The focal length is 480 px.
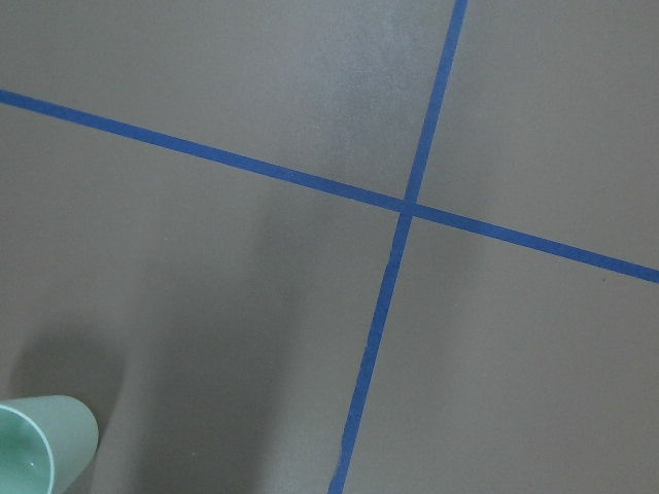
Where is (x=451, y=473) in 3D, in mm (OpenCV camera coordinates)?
(88, 165, 343)

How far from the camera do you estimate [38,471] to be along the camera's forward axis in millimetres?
323

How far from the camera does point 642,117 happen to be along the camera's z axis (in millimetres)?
385

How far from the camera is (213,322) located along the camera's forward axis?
1.144 ft

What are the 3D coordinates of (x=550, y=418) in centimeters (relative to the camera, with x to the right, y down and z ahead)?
(16.3, 12.8, 35.1)

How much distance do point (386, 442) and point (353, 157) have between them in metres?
0.213

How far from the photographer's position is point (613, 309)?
363 mm

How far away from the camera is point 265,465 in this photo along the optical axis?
33.8 cm

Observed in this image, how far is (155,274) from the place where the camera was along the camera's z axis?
0.351 m

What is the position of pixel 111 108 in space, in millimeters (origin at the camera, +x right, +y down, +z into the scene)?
(-168, -105, 366)

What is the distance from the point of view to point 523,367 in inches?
13.97

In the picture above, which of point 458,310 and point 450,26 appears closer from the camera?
point 458,310

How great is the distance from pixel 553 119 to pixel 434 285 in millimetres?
167

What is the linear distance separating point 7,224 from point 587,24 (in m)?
0.485

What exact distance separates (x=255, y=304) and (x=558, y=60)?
313 millimetres

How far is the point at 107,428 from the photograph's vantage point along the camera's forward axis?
335mm

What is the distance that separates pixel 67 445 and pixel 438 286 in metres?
0.263

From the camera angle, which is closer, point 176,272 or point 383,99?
point 176,272

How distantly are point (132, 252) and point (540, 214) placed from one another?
312mm

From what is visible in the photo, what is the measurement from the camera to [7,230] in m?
0.350

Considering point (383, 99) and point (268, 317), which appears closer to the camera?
point (268, 317)
